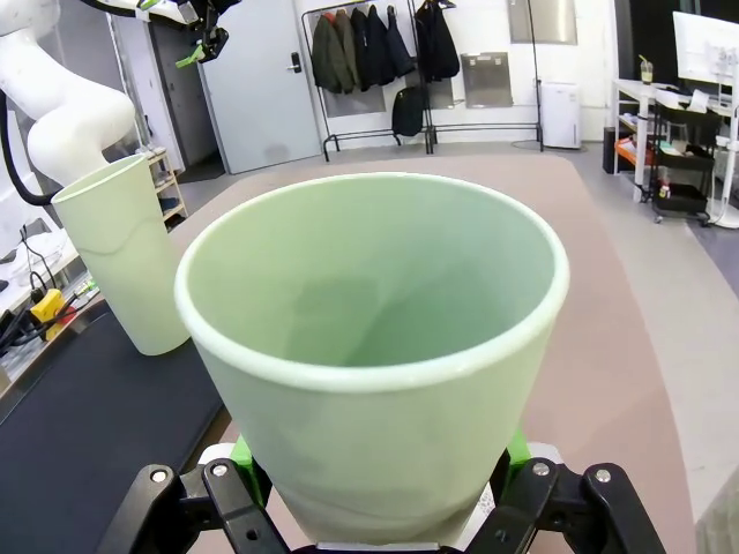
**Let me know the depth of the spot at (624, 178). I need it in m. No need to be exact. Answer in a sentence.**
I'd say 2.6 meters.

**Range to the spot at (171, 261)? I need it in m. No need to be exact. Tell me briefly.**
0.3 meters, roughly.

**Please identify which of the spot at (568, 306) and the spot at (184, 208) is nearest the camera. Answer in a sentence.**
The nearer one is the spot at (568, 306).

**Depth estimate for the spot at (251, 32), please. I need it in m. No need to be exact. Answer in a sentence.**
Its depth is about 3.4 meters.

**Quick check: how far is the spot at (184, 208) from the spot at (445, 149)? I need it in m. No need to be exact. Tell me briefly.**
About 2.3 meters apart.

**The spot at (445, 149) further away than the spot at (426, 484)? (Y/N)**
Y

